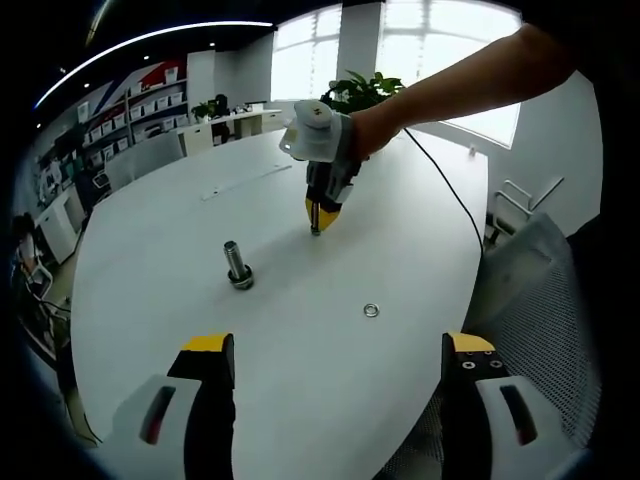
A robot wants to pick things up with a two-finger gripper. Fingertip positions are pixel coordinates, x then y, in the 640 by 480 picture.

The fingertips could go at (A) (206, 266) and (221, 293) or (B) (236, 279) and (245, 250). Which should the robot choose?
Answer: B

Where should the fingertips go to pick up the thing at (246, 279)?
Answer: [[221, 273], [252, 259]]

